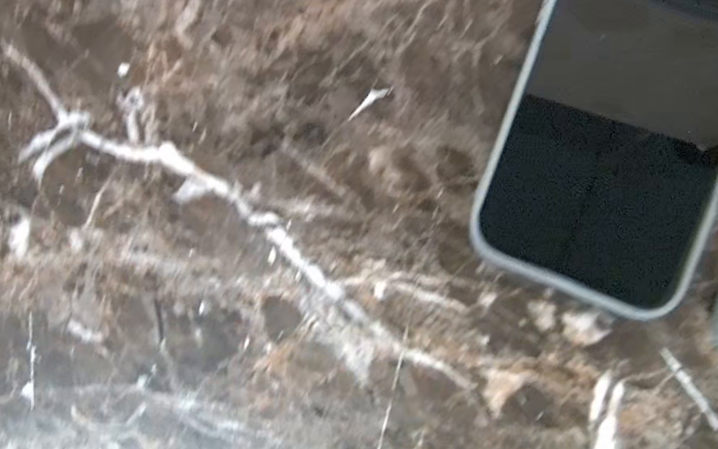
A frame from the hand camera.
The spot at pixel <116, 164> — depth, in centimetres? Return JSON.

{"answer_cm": 21.6}

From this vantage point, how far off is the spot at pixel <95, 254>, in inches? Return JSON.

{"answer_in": 8.4}

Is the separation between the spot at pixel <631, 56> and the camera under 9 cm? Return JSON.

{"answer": false}

